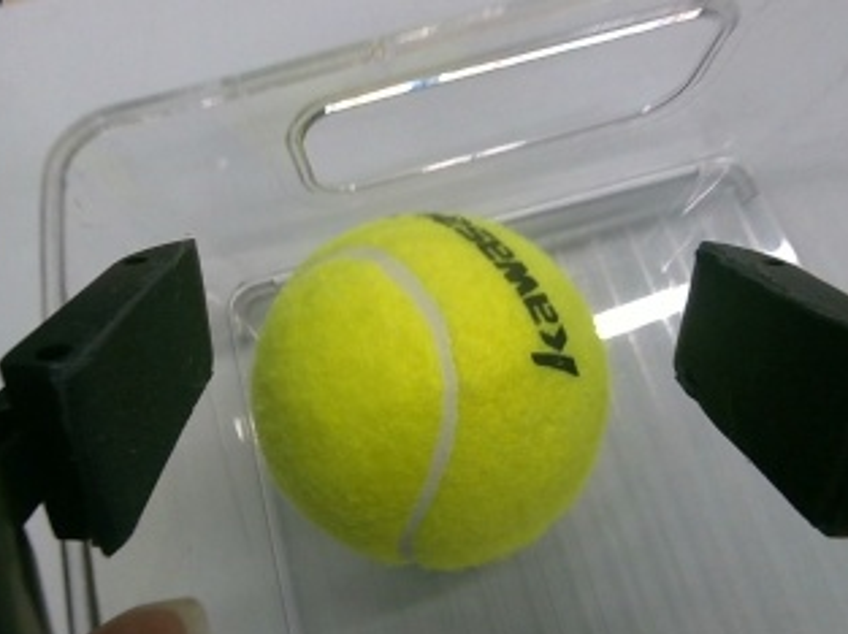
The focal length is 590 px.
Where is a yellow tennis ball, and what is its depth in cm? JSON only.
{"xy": [429, 388], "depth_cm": 8.3}
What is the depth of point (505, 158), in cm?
16.7
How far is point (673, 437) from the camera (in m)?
0.14
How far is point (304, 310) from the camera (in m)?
0.09
